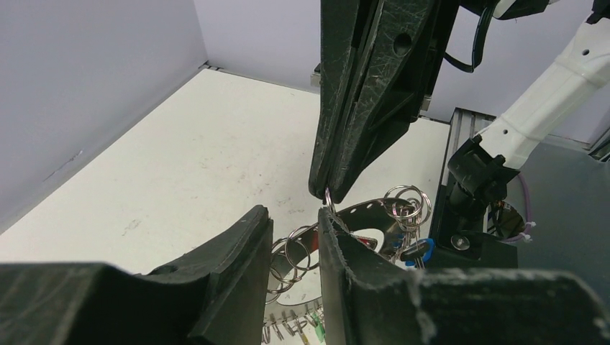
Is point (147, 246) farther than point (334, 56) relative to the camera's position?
Yes

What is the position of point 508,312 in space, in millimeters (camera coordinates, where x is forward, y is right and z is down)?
(30, 20, 13)

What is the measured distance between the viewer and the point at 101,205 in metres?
0.59

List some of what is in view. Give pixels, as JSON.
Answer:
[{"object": "band", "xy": [370, 210]}, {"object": "blue-tagged key", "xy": [419, 250]}, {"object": "red tag", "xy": [364, 242]}, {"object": "green tag", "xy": [319, 331]}]

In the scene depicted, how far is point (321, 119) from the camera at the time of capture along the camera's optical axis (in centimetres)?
15.6

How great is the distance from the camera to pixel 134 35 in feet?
2.36

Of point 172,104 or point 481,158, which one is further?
point 172,104

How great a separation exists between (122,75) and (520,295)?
865 mm

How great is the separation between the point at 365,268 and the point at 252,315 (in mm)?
50

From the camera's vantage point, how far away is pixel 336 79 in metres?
0.15

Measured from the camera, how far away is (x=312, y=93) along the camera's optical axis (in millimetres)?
853

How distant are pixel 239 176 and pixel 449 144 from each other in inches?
18.24

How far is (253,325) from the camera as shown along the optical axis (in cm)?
10.5

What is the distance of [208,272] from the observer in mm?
69

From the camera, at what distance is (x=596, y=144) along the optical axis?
0.65 m

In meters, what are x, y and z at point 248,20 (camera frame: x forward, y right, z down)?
(0.825, -0.146, -0.415)

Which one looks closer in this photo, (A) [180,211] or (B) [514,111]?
(B) [514,111]

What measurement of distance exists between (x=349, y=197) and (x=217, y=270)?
536 millimetres
